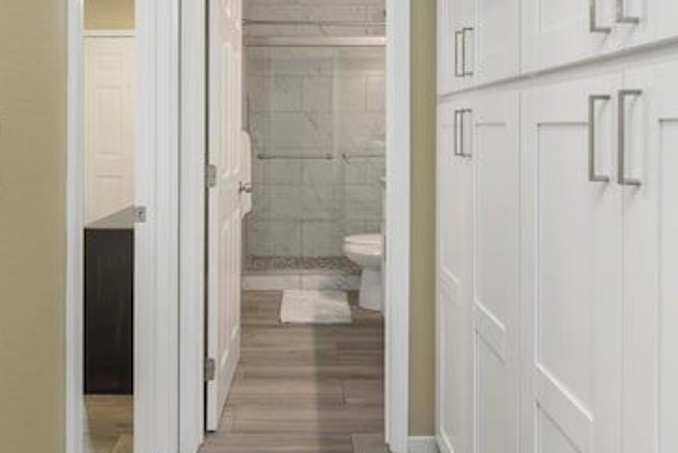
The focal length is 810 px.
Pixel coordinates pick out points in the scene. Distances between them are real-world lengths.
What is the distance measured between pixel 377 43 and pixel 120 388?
366cm

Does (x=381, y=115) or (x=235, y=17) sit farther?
(x=381, y=115)

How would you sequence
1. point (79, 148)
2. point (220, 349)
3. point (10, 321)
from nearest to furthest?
point (10, 321) → point (79, 148) → point (220, 349)

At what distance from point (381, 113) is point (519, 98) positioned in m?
4.79

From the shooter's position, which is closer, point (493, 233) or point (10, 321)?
point (10, 321)

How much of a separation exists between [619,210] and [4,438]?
1020 millimetres

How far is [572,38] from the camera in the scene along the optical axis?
1.41 metres

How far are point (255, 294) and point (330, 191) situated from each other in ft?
3.98

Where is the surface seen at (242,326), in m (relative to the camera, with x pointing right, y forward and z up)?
(-0.57, 4.79, -0.59)

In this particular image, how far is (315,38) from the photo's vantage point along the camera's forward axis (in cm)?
623

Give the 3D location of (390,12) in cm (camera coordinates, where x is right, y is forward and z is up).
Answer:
(18, 290, 77)

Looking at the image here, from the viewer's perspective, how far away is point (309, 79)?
6434mm

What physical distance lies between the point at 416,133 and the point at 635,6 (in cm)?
178

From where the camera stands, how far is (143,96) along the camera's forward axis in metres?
2.69

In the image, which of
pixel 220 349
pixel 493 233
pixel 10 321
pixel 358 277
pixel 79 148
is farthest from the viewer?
pixel 358 277

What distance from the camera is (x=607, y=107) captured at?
125cm

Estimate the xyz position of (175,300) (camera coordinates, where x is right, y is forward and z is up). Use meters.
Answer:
(-0.57, 2.79, -0.25)

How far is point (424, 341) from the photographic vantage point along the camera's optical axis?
2.99 meters

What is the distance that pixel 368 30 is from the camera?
6280mm

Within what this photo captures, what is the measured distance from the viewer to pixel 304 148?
6512mm

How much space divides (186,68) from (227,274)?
97 centimetres

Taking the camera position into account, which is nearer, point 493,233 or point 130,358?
point 493,233

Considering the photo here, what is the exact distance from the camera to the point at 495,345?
6.53ft
